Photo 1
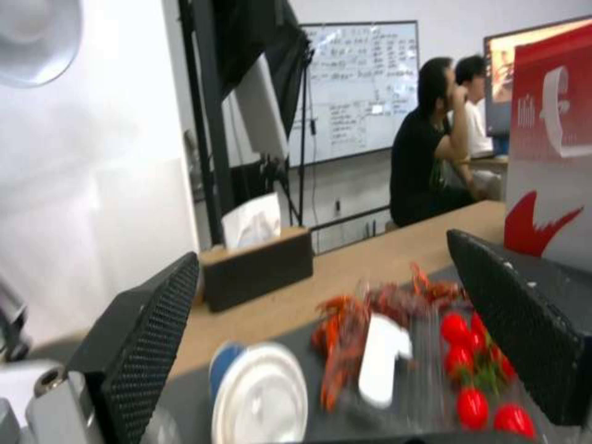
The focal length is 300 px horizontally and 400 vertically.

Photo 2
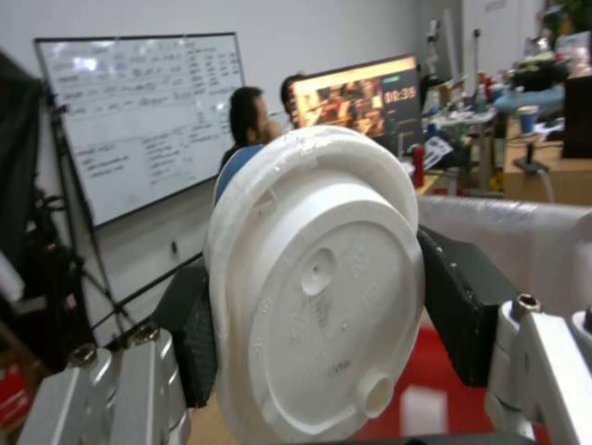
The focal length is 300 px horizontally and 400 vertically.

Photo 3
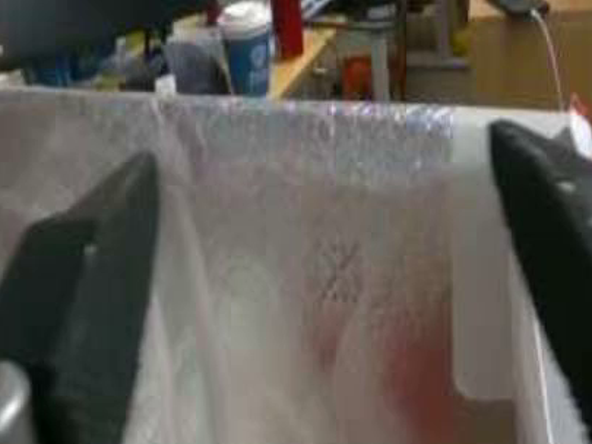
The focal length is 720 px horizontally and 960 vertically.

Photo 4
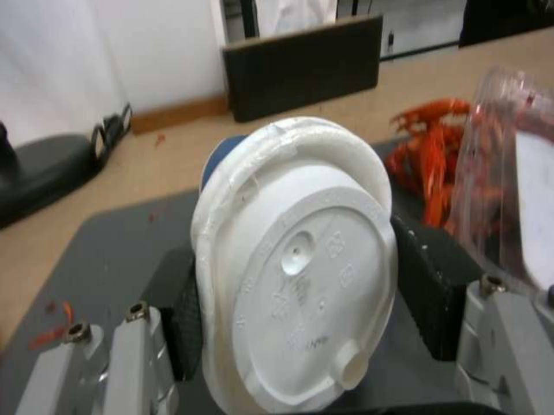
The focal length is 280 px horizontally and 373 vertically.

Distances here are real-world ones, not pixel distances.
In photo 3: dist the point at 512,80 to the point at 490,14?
Around 10.9 cm, point to point.
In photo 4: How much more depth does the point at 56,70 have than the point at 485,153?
Roughly 25.0 cm farther from the camera.
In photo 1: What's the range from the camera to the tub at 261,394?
Somewhere near 25.6 cm.
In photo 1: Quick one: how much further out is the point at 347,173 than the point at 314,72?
Around 46.3 cm deeper.
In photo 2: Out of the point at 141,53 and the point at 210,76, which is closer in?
The point at 141,53 is closer.
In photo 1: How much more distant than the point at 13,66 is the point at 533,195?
23.8 cm, approximately.
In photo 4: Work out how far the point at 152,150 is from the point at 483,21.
Looks like 186.0 cm.
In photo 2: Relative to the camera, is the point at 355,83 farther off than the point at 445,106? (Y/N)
N
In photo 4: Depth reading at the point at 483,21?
150.9 cm.
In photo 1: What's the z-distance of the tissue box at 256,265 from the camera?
Around 58.7 cm.
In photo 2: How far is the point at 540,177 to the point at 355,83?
approx 81.6 cm
